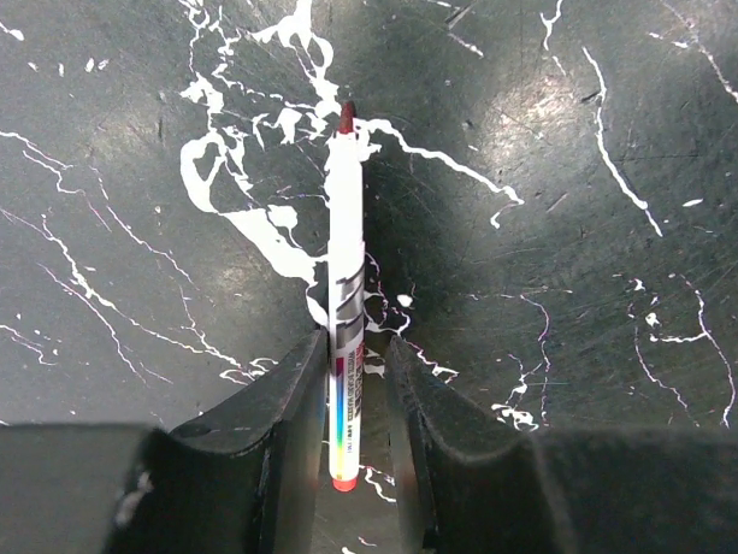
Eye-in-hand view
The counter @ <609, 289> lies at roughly 13.5 cm from the camera.
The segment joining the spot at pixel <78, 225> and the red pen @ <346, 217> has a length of 8.0 cm.
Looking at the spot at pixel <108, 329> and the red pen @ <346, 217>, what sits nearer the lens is the red pen @ <346, 217>.
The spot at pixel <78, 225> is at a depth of 13.6 cm.
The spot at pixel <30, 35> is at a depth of 11.1 cm.
